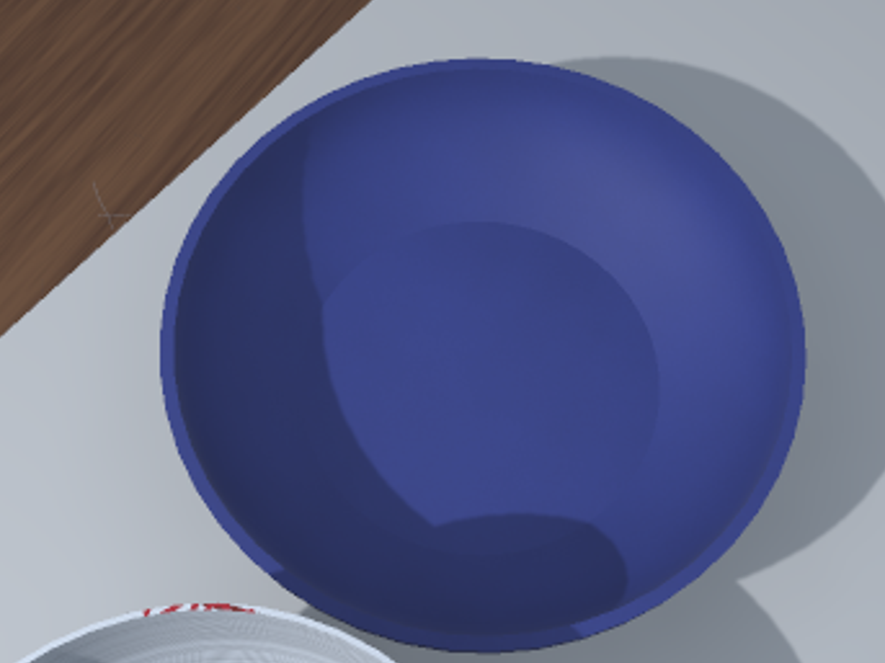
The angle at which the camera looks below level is 66 degrees.
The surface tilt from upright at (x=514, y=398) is 90 degrees.
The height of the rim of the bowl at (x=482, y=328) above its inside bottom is 2.8 cm.
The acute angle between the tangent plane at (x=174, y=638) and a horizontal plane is 80 degrees.
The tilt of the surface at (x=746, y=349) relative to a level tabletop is 51 degrees.
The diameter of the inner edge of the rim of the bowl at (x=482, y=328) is 12.4 cm.
